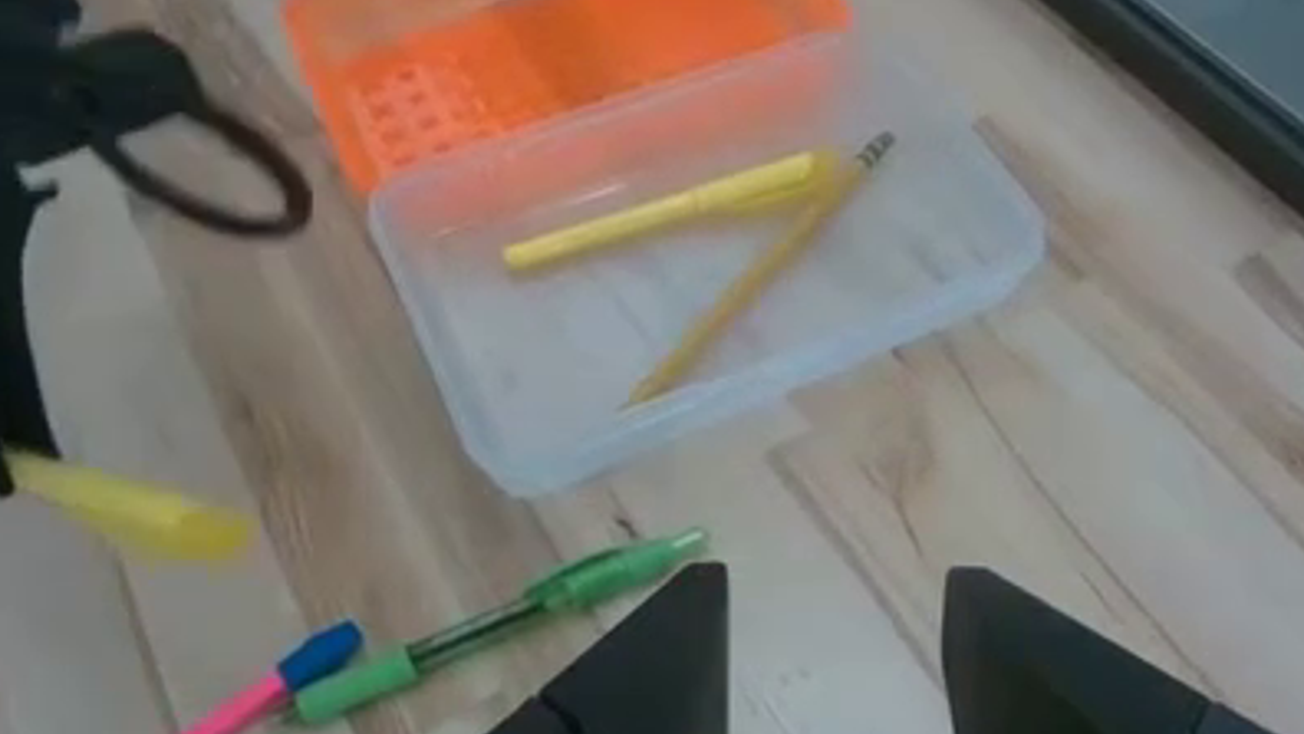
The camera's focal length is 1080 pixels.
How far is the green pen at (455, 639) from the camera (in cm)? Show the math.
Real size ≈ 13.3 cm
Endpoints: (295, 708), (703, 533)
Size in the image = √((703 − 295)² + (708 − 533)²) = 444 px
Depth = focal length × real size / size in the image = 1080 × 13.3 / 444 = 32.4 cm
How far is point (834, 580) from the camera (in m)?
0.345
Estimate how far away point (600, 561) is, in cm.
34.1
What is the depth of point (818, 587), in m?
0.345
